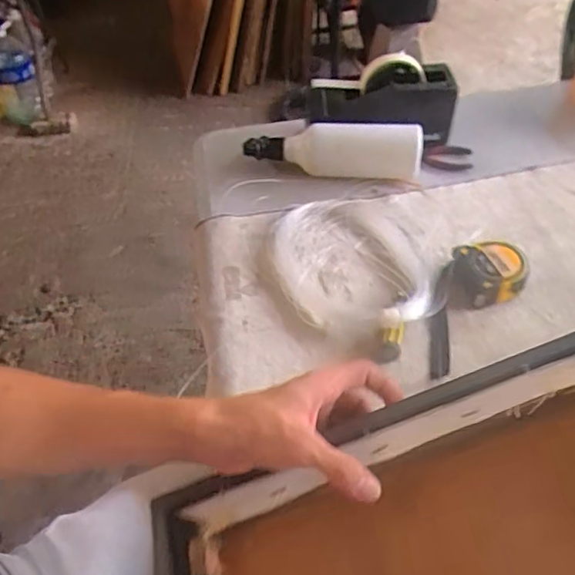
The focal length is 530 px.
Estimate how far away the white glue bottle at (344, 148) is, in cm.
70.1
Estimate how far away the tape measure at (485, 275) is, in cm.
55.4
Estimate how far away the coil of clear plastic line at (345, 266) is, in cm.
59.0
